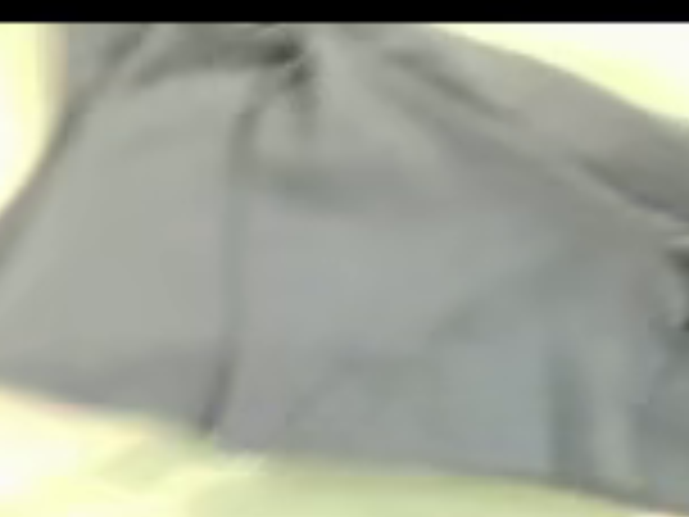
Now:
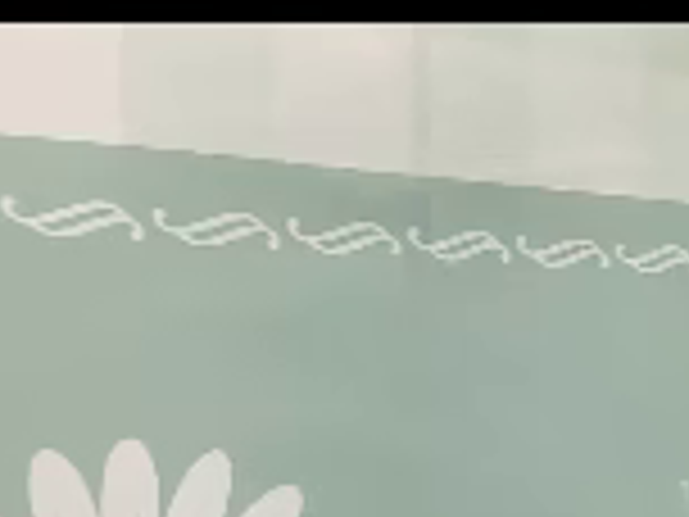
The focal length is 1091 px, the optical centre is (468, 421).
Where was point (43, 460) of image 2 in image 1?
out of view
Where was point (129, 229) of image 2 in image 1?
out of view
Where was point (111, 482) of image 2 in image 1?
out of view
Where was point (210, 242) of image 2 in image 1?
out of view
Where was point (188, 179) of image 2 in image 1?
out of view
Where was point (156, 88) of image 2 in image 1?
out of view
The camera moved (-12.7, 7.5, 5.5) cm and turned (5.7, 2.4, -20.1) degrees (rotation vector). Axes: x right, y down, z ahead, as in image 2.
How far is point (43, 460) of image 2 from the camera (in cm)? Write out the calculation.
Same point in image 1: out of view, so can't triangulate
Depth by eye ≈ 25.8 cm
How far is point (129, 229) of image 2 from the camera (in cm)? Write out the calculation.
Same point in image 1: out of view, so can't triangulate
Depth by eye ≈ 26.8 cm
